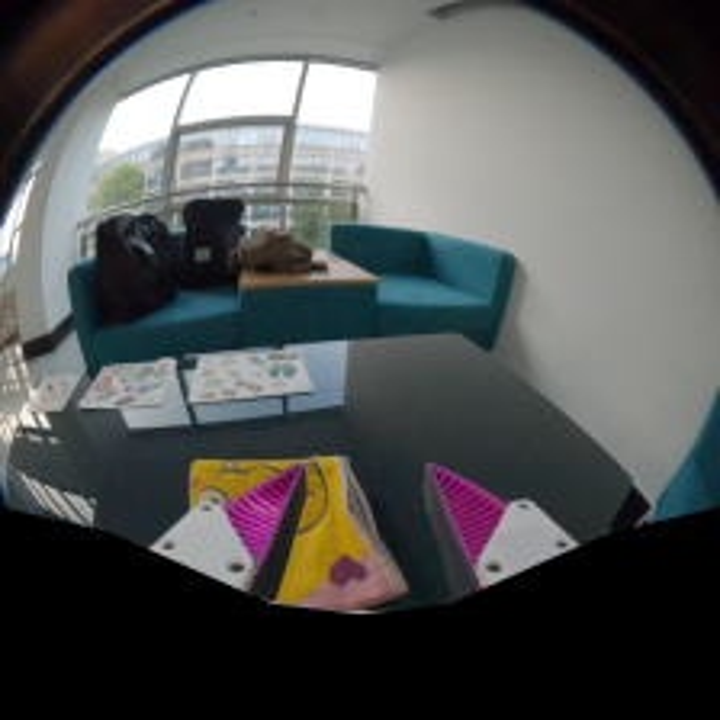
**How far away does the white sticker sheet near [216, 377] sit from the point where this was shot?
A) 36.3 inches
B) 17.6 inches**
B

